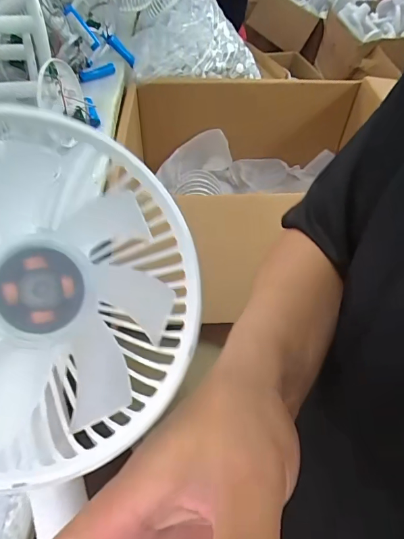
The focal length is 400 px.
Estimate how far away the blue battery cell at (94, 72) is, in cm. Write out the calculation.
Edge pixels: (79, 77), (115, 68)
True size ~ 6.7 cm
Apparent size = sqrt((115 - 79)**2 + (77 - 68)**2) = 37 px
Depth = focal length * true size / apparent size = 400 * 6.7 / 37 = 72.4 cm
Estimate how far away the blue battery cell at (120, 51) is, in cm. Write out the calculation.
Edge pixels: (107, 35), (134, 63)
True size ~ 7.6 cm
Apparent size = sqrt((134 - 107)**2 + (63 - 35)**2) = 39 px
Depth = focal length * true size / apparent size = 400 * 7.6 / 39 = 77.9 cm
